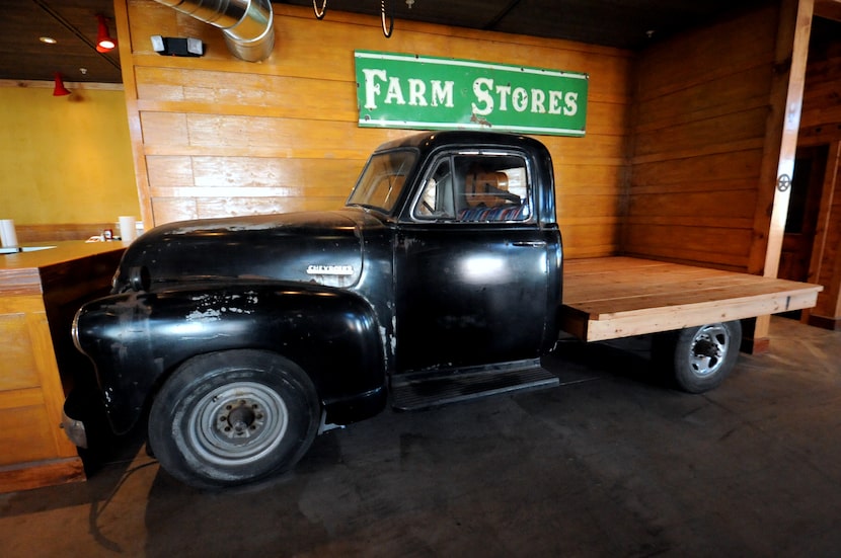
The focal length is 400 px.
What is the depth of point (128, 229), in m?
3.328
